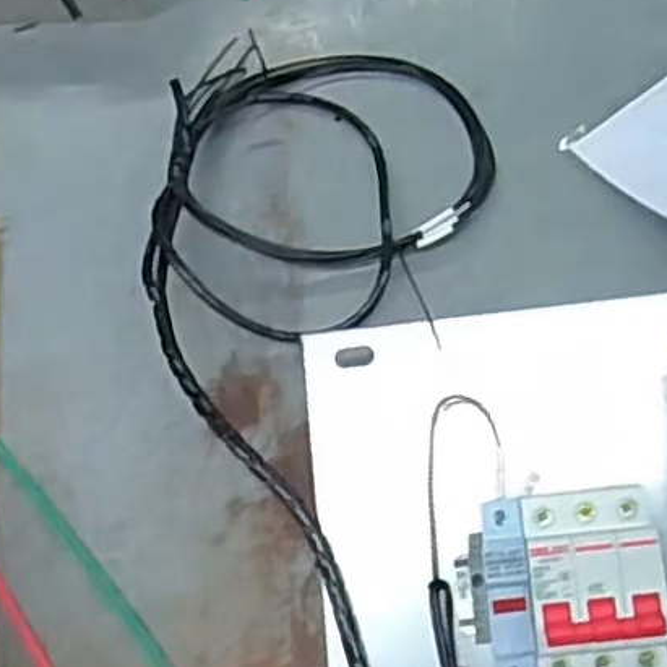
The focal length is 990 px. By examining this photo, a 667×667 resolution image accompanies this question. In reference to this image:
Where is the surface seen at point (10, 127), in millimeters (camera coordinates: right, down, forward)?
(-205, -134, 666)

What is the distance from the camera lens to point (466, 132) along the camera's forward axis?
590 mm

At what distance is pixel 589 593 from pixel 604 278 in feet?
0.66

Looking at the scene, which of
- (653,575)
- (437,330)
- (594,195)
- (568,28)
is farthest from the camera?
(568,28)

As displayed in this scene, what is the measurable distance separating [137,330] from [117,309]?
0.02 meters

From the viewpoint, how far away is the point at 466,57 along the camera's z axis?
0.61 meters

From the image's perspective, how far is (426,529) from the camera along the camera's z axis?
459mm

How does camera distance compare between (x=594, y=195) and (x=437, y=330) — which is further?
(x=594, y=195)

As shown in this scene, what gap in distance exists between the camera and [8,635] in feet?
1.71

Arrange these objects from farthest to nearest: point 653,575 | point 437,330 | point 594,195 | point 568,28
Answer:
1. point 568,28
2. point 594,195
3. point 437,330
4. point 653,575

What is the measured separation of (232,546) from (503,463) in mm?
153

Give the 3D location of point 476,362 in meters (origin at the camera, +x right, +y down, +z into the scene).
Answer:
(0.068, 0.014, 0.463)

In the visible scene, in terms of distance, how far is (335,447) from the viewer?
0.48m

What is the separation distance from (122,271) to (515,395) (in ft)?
0.86

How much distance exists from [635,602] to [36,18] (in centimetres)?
55.0

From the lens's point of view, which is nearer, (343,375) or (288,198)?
(343,375)

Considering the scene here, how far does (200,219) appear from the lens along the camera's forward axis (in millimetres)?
581

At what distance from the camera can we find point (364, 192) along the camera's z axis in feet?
1.91

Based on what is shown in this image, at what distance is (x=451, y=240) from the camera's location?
55.9 cm

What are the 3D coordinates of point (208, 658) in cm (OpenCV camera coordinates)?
(-5.8, 15.5, 49.9)

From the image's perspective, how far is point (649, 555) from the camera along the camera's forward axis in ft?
1.25

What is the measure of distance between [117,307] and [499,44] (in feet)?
0.93

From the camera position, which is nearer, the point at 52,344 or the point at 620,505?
the point at 620,505
